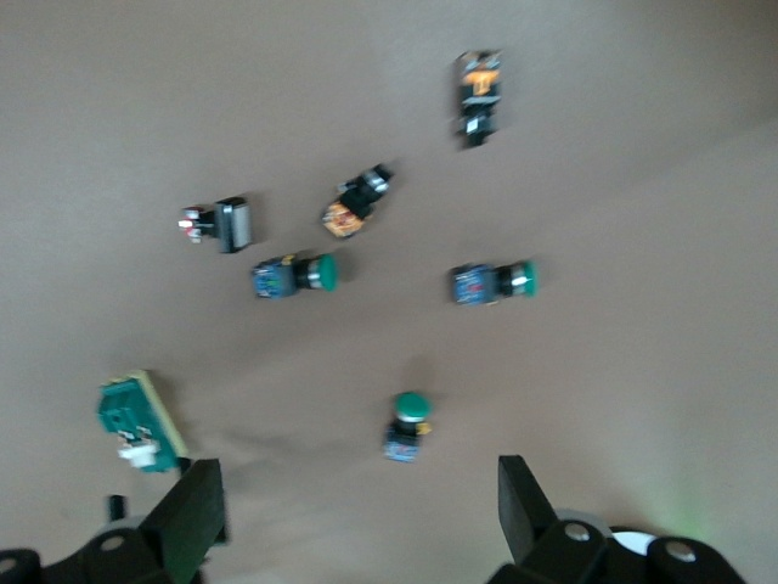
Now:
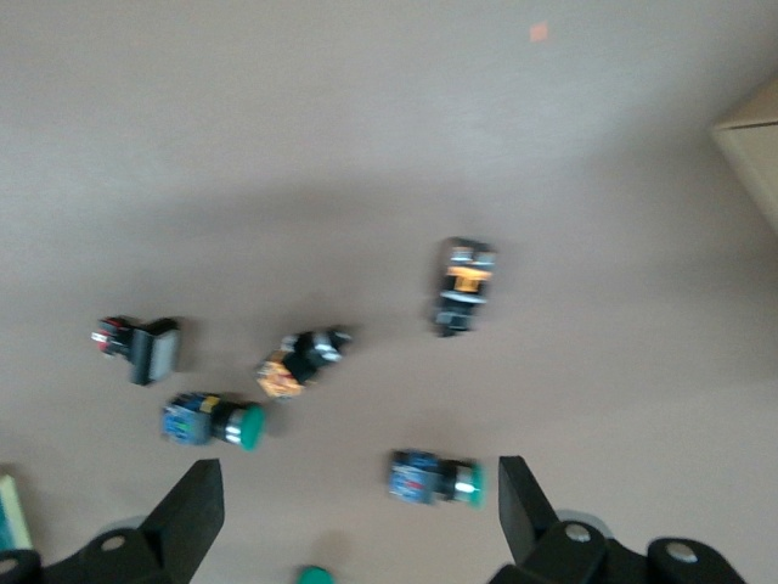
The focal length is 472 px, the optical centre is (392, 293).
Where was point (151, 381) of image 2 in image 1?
[237, 249]
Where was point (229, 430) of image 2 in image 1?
[310, 277]
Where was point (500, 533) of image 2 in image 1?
[560, 324]
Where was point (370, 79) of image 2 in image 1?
out of view
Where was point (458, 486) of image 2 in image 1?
[514, 281]
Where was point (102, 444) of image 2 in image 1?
[208, 325]
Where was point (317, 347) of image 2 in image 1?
[369, 182]
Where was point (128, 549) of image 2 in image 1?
on the gripper
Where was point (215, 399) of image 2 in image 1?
[292, 256]
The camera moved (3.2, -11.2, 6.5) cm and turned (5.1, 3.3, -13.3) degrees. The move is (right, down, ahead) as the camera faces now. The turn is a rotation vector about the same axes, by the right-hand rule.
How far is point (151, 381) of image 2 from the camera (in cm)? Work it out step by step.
In image 1: (237, 249)
Lens distortion: small
Corrected for the turn = (237, 249) rotated by (-5.1, -3.3, 13.3) degrees = (218, 252)
Parallax in y = 252 - 381 = -129 px
Pixels from centre = 252 - 293 = -41 px
Depth = (focal length * move down - pixels from centre * move ahead) / parallax = (472 * (-11.2) - (-41) * 6.5) / (-129) = (-5286.4 - (-266.5)) / (-129) = -5019.9 / (-129) = 38.9 cm
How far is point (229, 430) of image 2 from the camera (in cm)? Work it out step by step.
In image 1: (310, 277)
Lens distortion: small
Corrected for the turn = (310, 277) rotated by (-5.1, -3.3, 13.3) degrees = (283, 297)
Parallax in y = 297 - 430 = -133 px
Pixels from centre = 297 - 293 = 4 px
Depth = (focal length * move down - pixels from centre * move ahead) / parallax = (472 * (-11.2) - 4 * 6.5) / (-133) = (-5286.4 - 26) / (-133) = -5312.4 / (-133) = 39.9 cm
